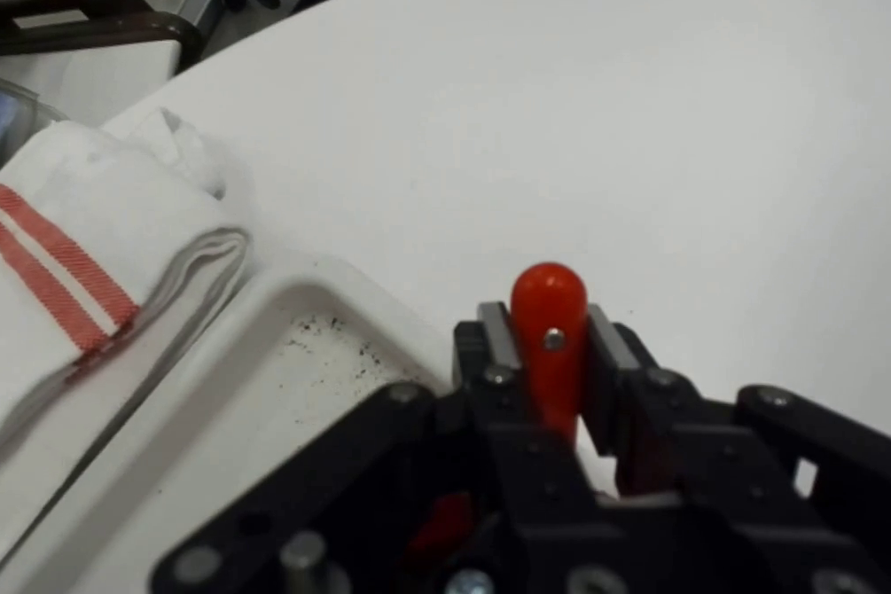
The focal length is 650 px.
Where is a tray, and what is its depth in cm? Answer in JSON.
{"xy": [313, 339], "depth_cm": 26.1}
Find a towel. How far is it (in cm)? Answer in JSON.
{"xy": [29, 289], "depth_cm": 24.6}
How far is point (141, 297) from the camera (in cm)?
23.1
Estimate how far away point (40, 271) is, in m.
0.250
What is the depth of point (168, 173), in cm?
26.4
